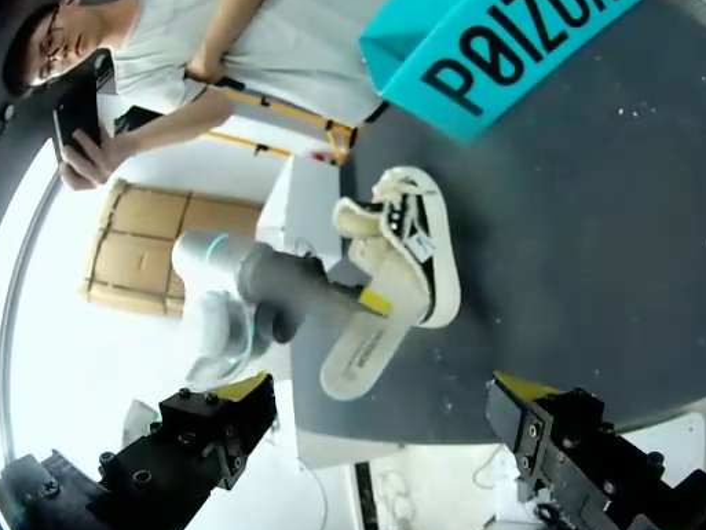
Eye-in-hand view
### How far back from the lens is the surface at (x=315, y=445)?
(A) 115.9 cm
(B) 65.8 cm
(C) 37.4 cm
A

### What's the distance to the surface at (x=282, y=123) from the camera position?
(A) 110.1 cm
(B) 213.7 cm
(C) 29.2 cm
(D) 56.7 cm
B

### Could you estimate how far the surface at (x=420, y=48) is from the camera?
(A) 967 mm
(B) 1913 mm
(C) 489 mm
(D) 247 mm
D

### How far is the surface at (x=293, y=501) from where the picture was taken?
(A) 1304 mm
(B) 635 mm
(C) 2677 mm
A

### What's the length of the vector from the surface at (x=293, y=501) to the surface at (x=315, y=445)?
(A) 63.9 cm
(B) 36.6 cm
A

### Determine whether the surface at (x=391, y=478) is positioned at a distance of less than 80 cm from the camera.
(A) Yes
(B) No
B

